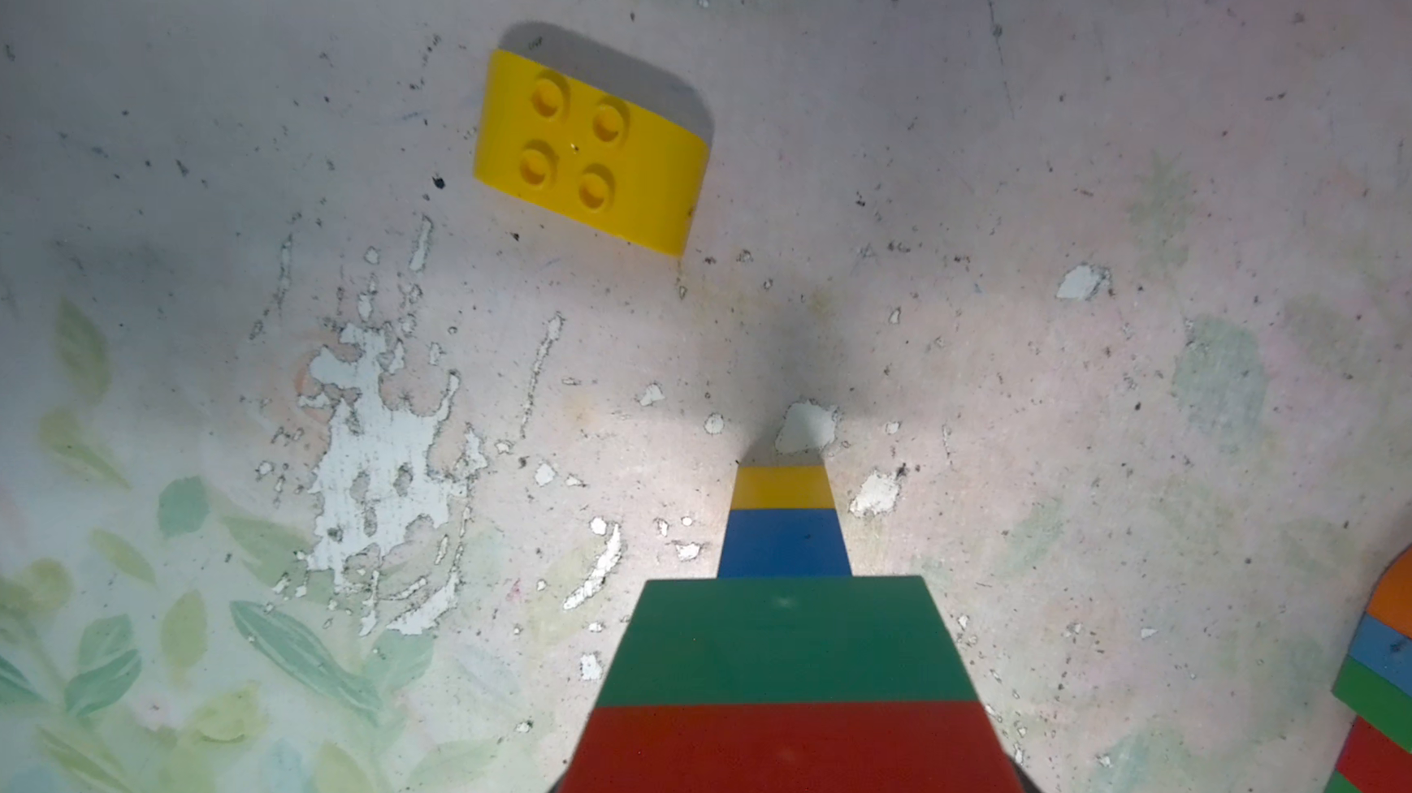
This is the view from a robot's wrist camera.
[request] How far is it from the yellow brick at (577, 150) over to the wide green brick at (723, 640)? Roughly is fine. Tell me briefly.
[reply] About 0.13 m, straight-line.
[request] In terms of distance to the camera, which is greater: the wide green brick at (723, 640) or the yellow brick at (577, 150)? Answer in a sentence.
[reply] I'd go with the yellow brick.
[request] How much does the wide green brick at (723, 640) measure along its longest side? Roughly is fine. Tell me briefly.
[reply] 0.05 m end to end.
